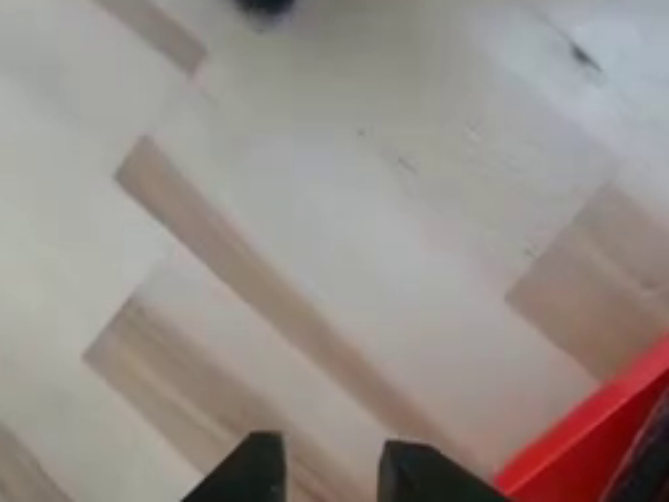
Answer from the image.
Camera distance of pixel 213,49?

0.233 meters

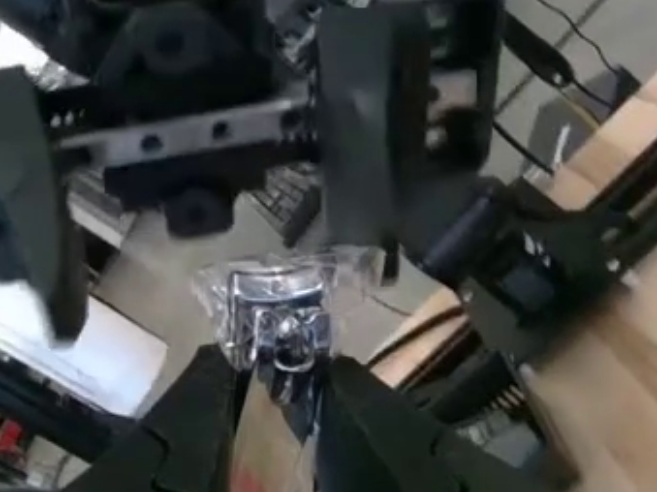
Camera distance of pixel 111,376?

4.363 meters

